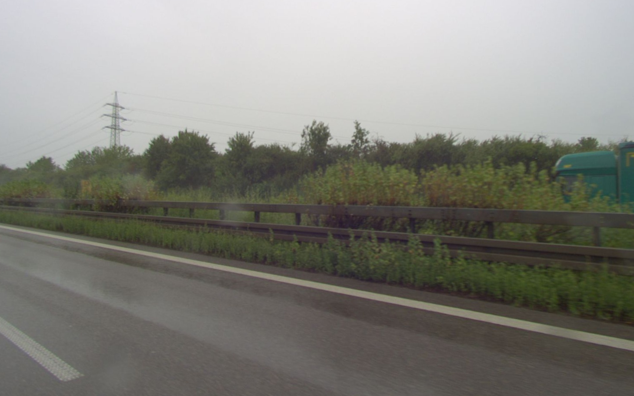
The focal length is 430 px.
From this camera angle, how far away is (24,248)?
1119cm

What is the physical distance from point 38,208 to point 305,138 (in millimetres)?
28294

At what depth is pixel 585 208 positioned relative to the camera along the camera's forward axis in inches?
266

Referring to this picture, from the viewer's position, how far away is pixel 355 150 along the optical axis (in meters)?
38.0

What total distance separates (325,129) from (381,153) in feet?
22.1

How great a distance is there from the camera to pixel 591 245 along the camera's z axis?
5.38 meters

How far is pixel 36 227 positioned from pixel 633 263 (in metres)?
19.5

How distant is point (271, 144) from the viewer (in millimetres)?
51075

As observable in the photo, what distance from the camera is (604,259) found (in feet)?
17.4

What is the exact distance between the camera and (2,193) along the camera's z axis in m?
22.2

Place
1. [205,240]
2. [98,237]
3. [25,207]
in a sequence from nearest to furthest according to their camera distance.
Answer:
[205,240], [98,237], [25,207]

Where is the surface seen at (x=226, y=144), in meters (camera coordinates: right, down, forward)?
(-10.57, -6.10, 50.42)

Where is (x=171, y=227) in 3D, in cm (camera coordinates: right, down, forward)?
(-377, 75, 1129)

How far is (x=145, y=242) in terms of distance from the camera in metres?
11.9

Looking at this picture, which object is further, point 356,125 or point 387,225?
point 356,125

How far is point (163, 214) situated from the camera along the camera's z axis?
13.1m

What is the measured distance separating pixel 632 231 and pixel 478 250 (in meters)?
1.83

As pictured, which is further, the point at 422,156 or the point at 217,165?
the point at 217,165

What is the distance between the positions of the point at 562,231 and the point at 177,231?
8.86 metres

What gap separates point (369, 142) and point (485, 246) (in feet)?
124

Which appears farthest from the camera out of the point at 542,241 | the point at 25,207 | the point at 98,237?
the point at 25,207

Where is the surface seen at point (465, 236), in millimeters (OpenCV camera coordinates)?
(2173, 540, 6377)

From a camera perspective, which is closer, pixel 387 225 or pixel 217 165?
pixel 387 225
